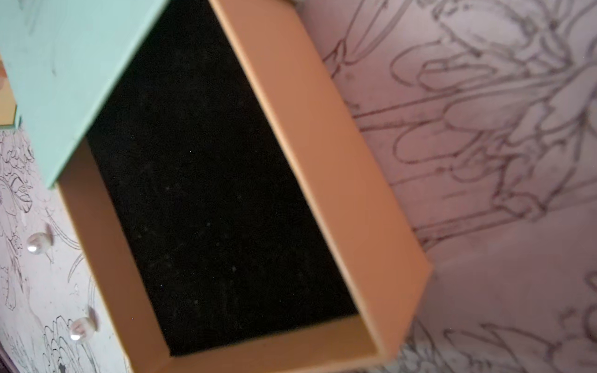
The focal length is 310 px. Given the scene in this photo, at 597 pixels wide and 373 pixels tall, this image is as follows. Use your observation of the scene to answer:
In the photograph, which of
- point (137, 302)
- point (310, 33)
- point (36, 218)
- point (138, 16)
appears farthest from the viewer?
point (36, 218)

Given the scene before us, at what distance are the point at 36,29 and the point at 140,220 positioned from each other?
6.0 cm

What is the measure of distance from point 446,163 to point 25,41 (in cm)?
12.2

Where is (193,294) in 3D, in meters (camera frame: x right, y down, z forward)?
(-0.032, 0.030, 0.094)

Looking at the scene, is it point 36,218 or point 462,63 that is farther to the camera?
point 36,218

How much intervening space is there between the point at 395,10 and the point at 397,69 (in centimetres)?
1.1

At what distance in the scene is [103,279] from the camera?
0.097 meters

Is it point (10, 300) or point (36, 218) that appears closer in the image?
point (36, 218)

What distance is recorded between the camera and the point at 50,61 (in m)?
0.081

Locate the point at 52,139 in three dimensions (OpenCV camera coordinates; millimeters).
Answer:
(-74, -13, 88)

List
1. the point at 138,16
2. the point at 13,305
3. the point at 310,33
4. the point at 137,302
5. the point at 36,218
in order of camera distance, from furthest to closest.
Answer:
the point at 13,305
the point at 36,218
the point at 137,302
the point at 310,33
the point at 138,16

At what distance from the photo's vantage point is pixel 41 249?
0.196 meters

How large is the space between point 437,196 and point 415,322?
30 millimetres

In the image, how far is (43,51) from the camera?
82mm

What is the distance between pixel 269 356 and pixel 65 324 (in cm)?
22.2

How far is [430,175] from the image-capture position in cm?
7.1

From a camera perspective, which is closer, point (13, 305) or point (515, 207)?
point (515, 207)

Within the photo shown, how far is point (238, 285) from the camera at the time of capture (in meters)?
0.086

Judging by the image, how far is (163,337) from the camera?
104mm

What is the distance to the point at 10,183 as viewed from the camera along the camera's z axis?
231mm

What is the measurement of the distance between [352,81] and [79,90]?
0.069m

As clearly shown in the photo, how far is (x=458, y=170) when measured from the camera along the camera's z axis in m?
0.068

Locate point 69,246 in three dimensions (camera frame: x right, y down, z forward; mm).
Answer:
(-143, 35, 186)
